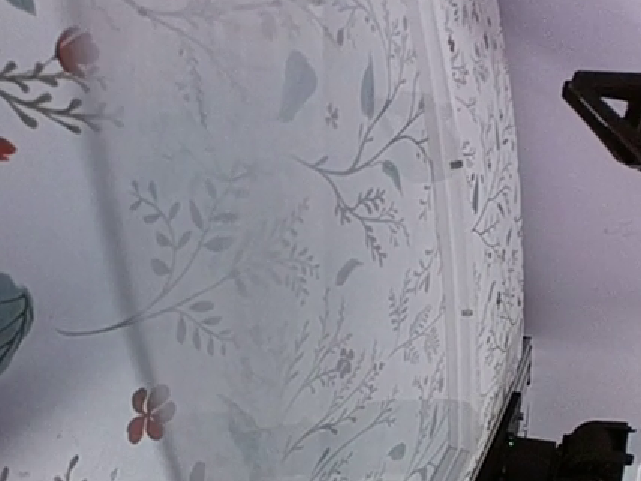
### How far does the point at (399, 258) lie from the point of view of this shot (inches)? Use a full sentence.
The depth of the point at (399, 258) is 10.2 in.

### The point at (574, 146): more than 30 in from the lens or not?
no

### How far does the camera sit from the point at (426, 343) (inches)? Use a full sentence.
Along the camera's viewing axis, the point at (426, 343) is 11.7 in out.

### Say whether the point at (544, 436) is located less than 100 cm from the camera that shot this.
yes

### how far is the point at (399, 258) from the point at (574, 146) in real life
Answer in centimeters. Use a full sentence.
distance from the point at (574, 146) to the point at (399, 258) is roughly 42.9 cm

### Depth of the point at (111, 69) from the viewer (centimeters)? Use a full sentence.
The camera is separated from the point at (111, 69) by 11.3 cm.

